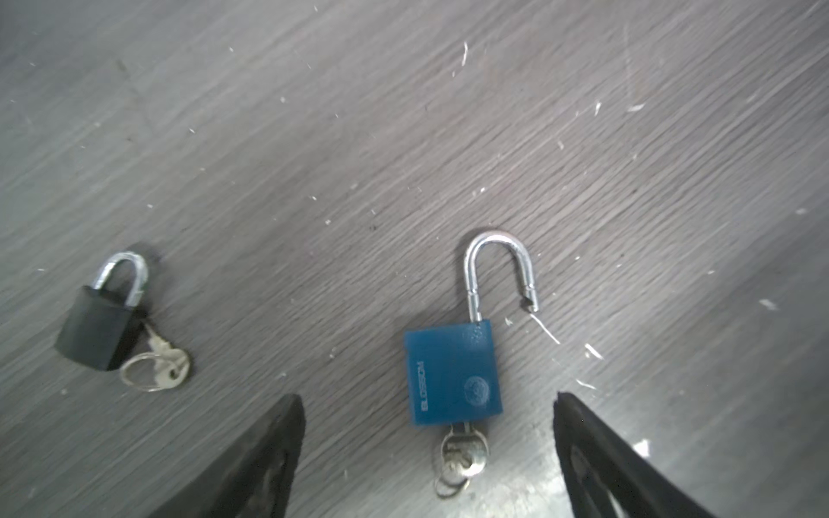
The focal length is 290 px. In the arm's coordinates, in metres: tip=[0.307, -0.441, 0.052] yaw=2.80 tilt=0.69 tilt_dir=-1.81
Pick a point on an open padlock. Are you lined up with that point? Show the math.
Open padlock: at (450, 374)
Where the gripper would land if it went straight down: (427, 396)
Error right in the image ~ 0.009 m
Error up in the image ~ 0.007 m
Image right, in the arm's axes = (cos(yaw), sin(yaw)) = (cos(2.80), sin(2.80)) = (-0.942, 0.335)
Image up, in the arm's axes = (-sin(yaw), cos(yaw)) = (-0.335, -0.942)
Move = error right * image right + error up * image up = 0.009 * (-0.942, 0.335) + 0.007 * (-0.335, -0.942) = (-0.011, -0.004) m
New position = tip + move = (0.307, -0.441) + (-0.011, -0.004) = (0.296, -0.445) m
Distance to move = sqrt((-0.011)**2 + (-0.004)**2) = 0.012 m
Lined up (within 0.02 m)? 0.012 < 0.02, so yes
